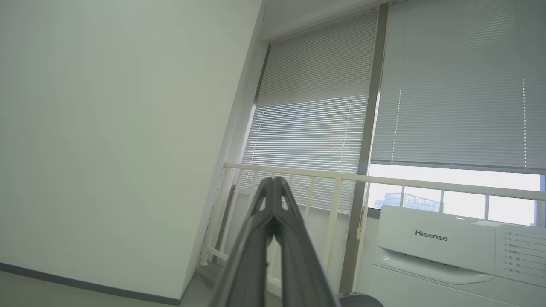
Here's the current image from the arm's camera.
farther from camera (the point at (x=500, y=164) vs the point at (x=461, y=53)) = The point at (x=461, y=53).
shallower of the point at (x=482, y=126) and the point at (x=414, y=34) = The point at (x=482, y=126).
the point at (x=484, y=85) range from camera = 1.46 m.
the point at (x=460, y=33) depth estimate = 1.66 m.
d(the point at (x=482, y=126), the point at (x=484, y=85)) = 0.33 m.
